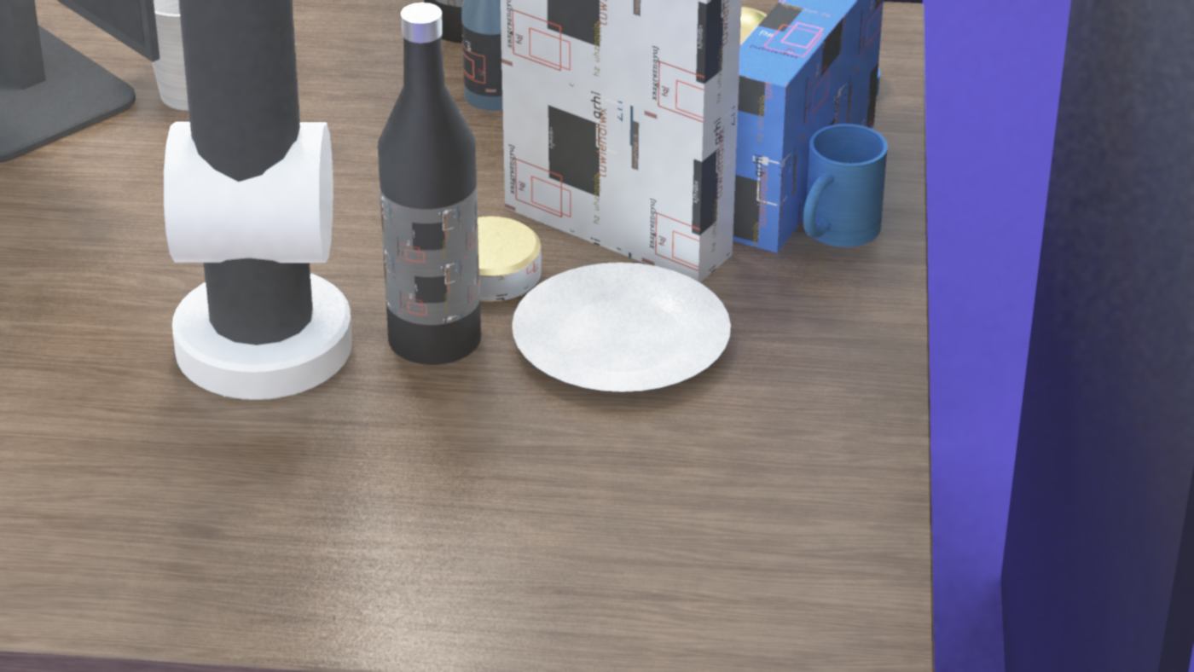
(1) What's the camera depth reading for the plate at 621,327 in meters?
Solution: 2.19
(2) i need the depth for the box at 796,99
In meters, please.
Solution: 2.22
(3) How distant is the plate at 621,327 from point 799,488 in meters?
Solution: 0.24
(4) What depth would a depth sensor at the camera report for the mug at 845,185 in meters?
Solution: 2.25
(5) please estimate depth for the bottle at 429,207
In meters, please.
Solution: 2.06
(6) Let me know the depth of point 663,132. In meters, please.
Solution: 2.18
